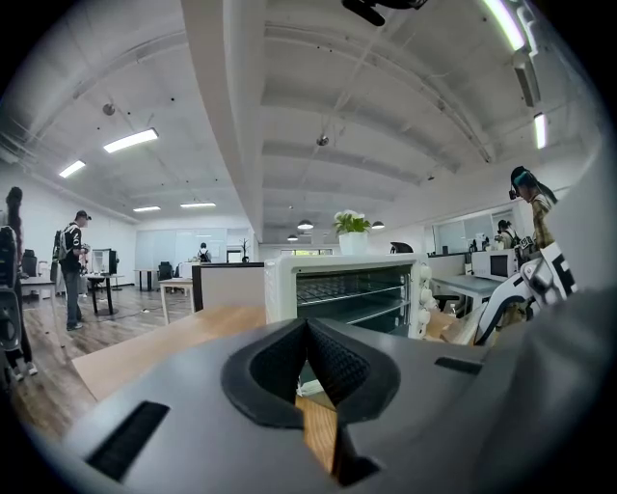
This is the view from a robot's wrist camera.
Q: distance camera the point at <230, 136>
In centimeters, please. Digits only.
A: 103.4
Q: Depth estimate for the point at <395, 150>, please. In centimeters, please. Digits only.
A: 285.7
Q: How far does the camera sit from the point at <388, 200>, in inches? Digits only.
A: 204.0
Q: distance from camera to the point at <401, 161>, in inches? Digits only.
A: 127.2
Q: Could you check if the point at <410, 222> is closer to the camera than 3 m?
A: No
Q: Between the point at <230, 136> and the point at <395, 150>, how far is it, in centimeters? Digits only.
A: 372.0
